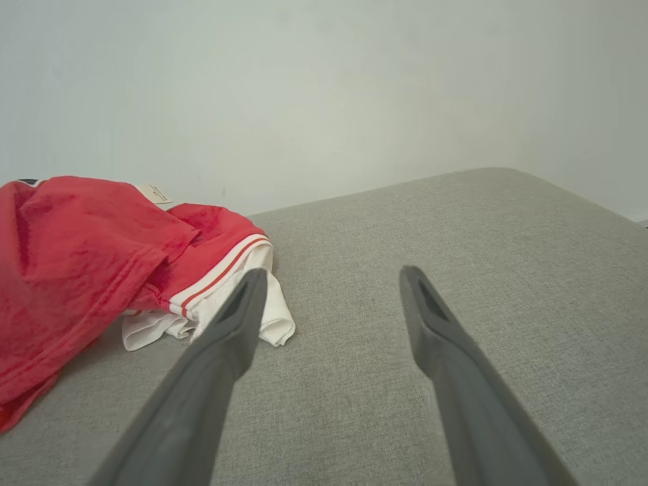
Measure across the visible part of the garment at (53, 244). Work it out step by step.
Actual size ≈ 12.7 cm
Opposite edges: (14, 182), (106, 327)
Size in the image = √((106 - 14)² + (327 - 182)²) = 172 px
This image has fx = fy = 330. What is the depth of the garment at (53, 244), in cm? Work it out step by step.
Distance from the camera = focal length × actual size / size in the image = 330 × 12.7 / 172 = 24.4 cm
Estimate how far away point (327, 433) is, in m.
0.191
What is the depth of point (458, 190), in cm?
44.5
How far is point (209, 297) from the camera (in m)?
0.257
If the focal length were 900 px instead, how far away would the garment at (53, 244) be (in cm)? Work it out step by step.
Distance from the camera = focal length × actual size / size in the image = 900 × 12.7 / 172 = 66.5 cm
